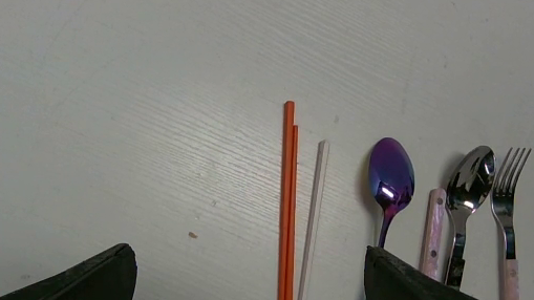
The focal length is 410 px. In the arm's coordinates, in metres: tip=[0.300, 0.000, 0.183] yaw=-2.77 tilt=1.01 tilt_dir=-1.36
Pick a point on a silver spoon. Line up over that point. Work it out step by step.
Silver spoon: at (470, 184)
Spot straight below the gripper: (200, 251)
Error right in the picture ≈ 0.221 m
Error up in the picture ≈ 0.059 m
Picture right, in the arm's axes = (cos(yaw), sin(yaw)) = (cos(-2.77), sin(-2.77)) = (-0.932, -0.363)
Picture up, in the arm's axes = (-sin(yaw), cos(yaw)) = (0.363, -0.932)
Move = error right · picture right + error up · picture up = 0.221 · (-0.932, -0.363) + 0.059 · (0.363, -0.932) = (-0.185, -0.135) m
Target = tip + move = (0.300, 0.000) + (-0.185, -0.135) = (0.115, -0.135) m
Distance to move = √((-0.185)² + (-0.135)²) = 0.229 m
Lined up before moving (within 0.02 m)? 0.229 ≥ 0.02, so no
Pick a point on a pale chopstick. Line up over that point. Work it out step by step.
Pale chopstick: at (323, 149)
Spot straight below the gripper: (200, 251)
Error right in the picture ≈ 0.097 m
Error up in the picture ≈ 0.084 m
Picture right, in the arm's axes = (cos(yaw), sin(yaw)) = (cos(-2.77), sin(-2.77)) = (-0.932, -0.363)
Picture up, in the arm's axes = (-sin(yaw), cos(yaw)) = (0.363, -0.932)
Move = error right · picture right + error up · picture up = 0.097 · (-0.932, -0.363) + 0.084 · (0.363, -0.932) = (-0.060, -0.113) m
Target = tip + move = (0.300, 0.000) + (-0.060, -0.113) = (0.240, -0.113) m
Distance to move = √((-0.060)² + (-0.113)²) = 0.128 m
Lined up before moving (within 0.02 m)? 0.128 ≥ 0.02, so no
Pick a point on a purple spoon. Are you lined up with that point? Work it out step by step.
Purple spoon: at (390, 167)
Spot straight below the gripper: (200, 251)
Error right in the picture ≈ 0.149 m
Error up in the picture ≈ 0.069 m
Picture right, in the arm's axes = (cos(yaw), sin(yaw)) = (cos(-2.77), sin(-2.77)) = (-0.932, -0.363)
Picture up, in the arm's axes = (-sin(yaw), cos(yaw)) = (0.363, -0.932)
Move = error right · picture right + error up · picture up = 0.149 · (-0.932, -0.363) + 0.069 · (0.363, -0.932) = (-0.114, -0.118) m
Target = tip + move = (0.300, 0.000) + (-0.114, -0.118) = (0.186, -0.118) m
Distance to move = √((-0.114)² + (-0.118)²) = 0.164 m
Lined up (within 0.02 m)? 0.164 ≥ 0.02, so no
